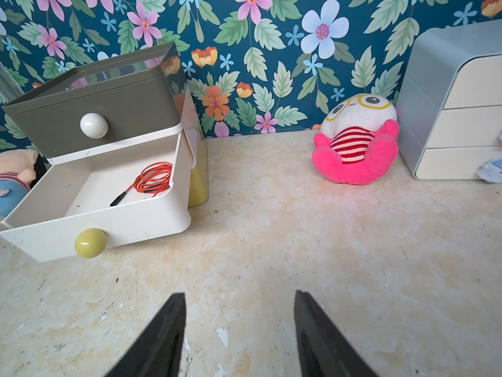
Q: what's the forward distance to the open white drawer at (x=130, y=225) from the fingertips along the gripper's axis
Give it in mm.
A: 123 millimeters
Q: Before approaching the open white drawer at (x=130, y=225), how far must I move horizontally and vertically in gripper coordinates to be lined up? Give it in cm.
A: 11.4 centimeters to the left / 5.3 centimeters down
